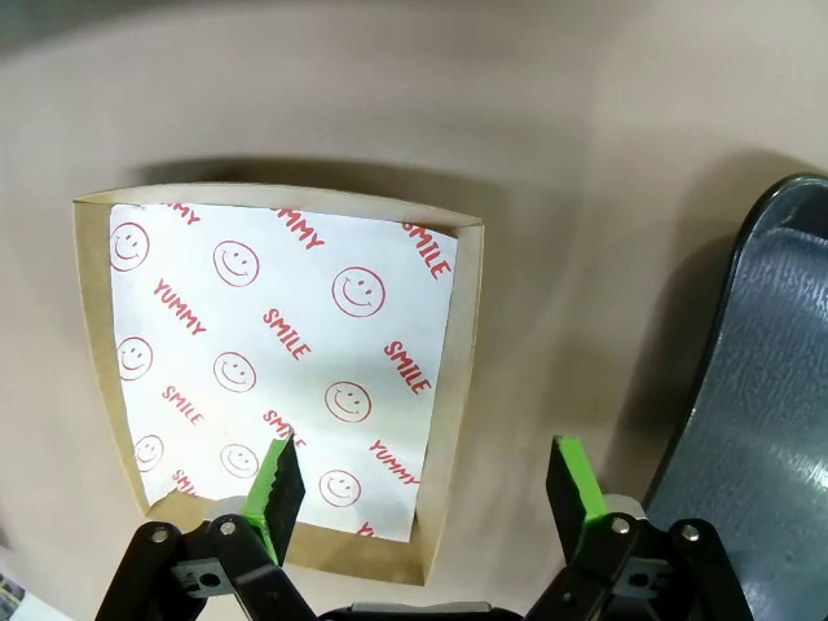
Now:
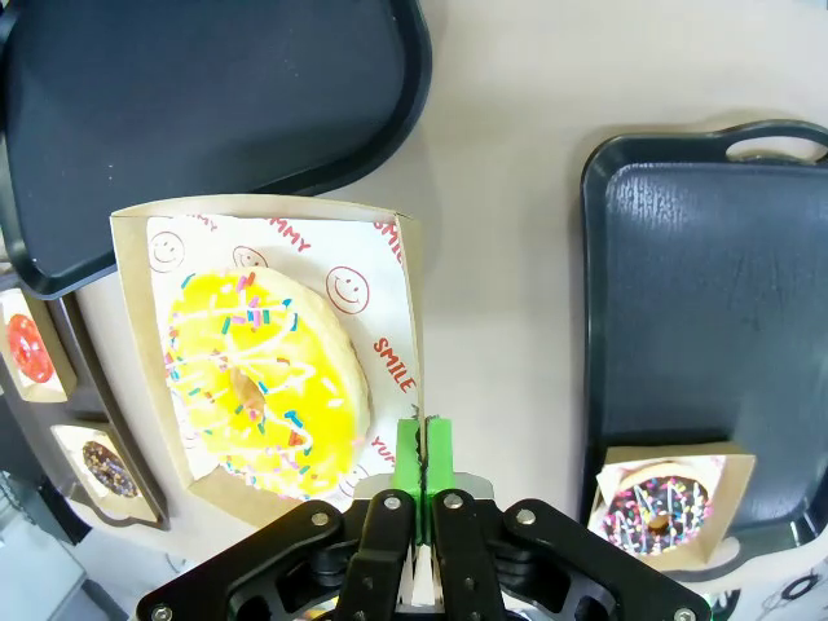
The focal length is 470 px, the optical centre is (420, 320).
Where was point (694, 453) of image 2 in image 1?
out of view
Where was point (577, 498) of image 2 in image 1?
out of view
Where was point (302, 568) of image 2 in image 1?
on the gripper
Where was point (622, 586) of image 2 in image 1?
on the gripper
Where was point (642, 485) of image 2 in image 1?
out of view
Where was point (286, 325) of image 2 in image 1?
moved
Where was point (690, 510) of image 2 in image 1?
out of view
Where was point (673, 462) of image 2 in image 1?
out of view
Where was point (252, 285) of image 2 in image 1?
moved
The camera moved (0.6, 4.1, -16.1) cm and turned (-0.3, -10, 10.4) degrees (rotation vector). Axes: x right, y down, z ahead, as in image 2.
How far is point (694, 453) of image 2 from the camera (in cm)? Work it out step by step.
Same point in image 1: out of view, so can't triangulate
Estimated depth ≈ 30.5 cm
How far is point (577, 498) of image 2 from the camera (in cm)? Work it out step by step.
Same point in image 1: out of view, so can't triangulate
Estimated depth ≈ 36.2 cm
